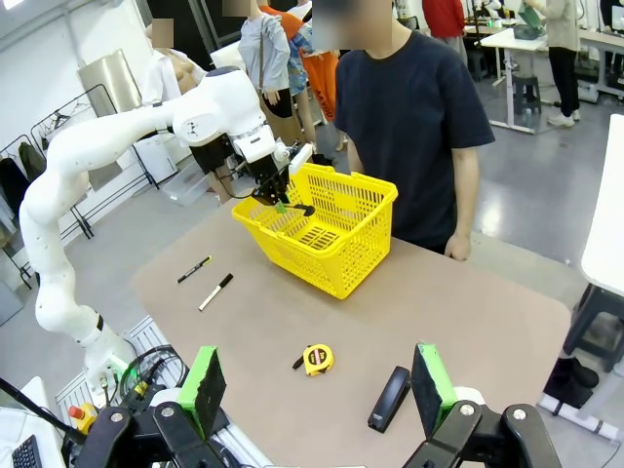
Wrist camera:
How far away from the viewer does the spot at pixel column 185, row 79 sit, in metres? 2.166 metres.
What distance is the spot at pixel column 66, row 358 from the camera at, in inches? 86.6 inches.
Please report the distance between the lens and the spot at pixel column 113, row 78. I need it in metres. 3.471 metres.
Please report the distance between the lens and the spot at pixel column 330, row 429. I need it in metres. 0.579 metres.
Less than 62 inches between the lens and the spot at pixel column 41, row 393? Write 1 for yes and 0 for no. 1
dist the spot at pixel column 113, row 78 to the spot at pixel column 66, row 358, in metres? 3.189 metres.
